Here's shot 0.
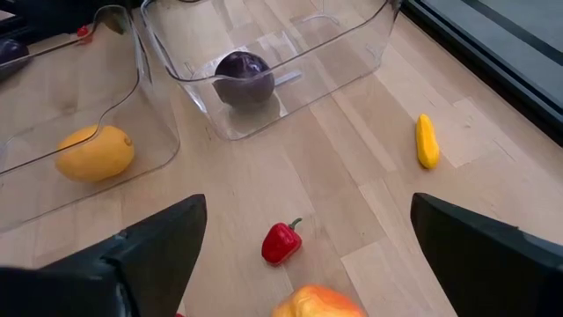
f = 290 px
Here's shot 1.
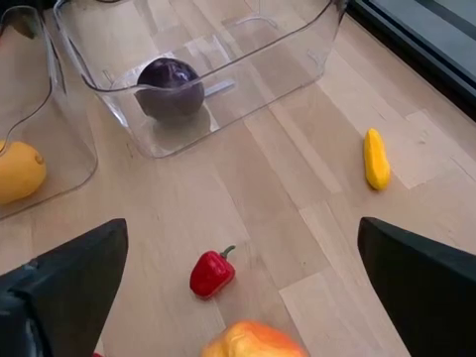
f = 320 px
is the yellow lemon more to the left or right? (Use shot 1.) left
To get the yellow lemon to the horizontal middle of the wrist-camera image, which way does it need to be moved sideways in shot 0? right
